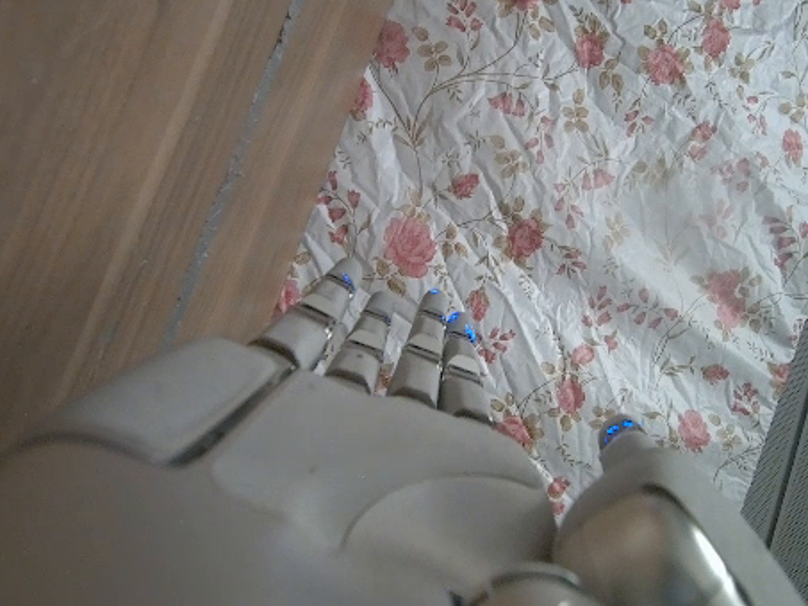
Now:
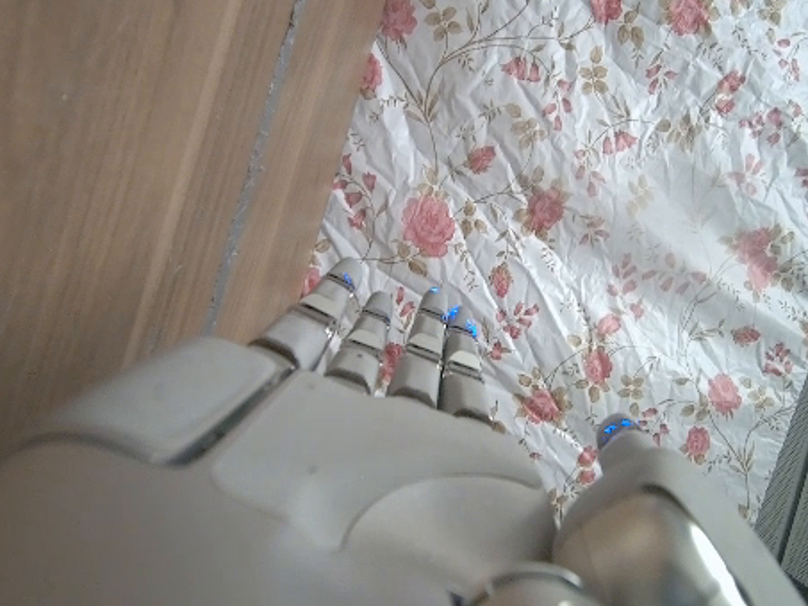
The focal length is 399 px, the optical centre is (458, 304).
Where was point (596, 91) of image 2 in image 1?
[577, 130]
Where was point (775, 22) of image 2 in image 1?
[744, 80]
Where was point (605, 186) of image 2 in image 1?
[583, 219]
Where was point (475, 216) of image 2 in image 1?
[456, 240]
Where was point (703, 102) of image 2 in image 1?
[677, 148]
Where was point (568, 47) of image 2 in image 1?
[552, 87]
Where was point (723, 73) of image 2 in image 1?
[696, 123]
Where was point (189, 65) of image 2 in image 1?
[170, 65]
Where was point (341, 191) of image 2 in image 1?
[325, 206]
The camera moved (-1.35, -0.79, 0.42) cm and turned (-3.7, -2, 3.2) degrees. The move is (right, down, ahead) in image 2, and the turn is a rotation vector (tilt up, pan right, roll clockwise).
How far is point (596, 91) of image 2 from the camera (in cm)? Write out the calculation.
In image 1: (577, 130)
Lens distortion: small, but non-square pixels can throw off triangulation
Estimated depth ≈ 58.0 cm
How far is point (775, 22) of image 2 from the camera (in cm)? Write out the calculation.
In image 1: (744, 80)
Lens distortion: small, but non-square pixels can throw off triangulation
Estimated depth ≈ 59.5 cm
